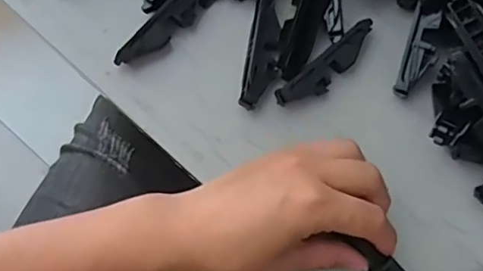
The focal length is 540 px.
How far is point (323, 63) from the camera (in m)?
0.342
